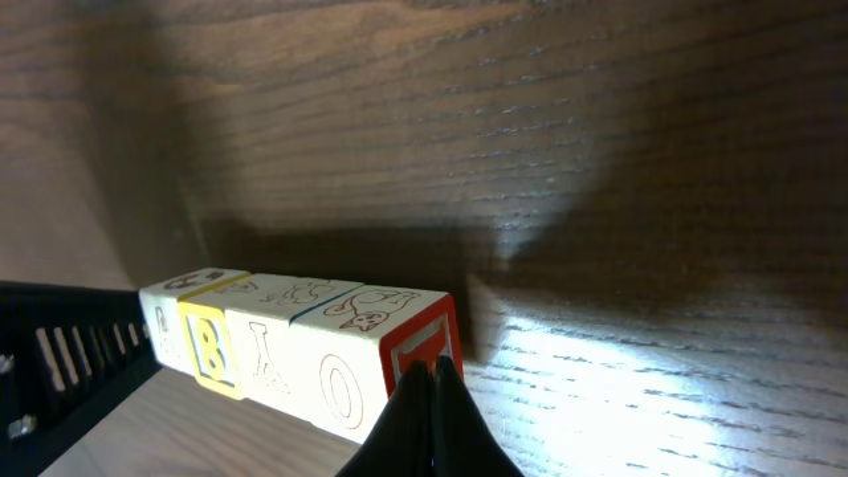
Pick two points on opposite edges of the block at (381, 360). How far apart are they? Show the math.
Real span: about 4.1 cm
Edge pixels: (297, 372), (460, 350)
Span in pixels = sqrt((460 - 297)^2 + (372 - 350)^2) = 164 px
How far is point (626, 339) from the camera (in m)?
0.096
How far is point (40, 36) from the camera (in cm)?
21.5
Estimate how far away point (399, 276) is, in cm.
12.6
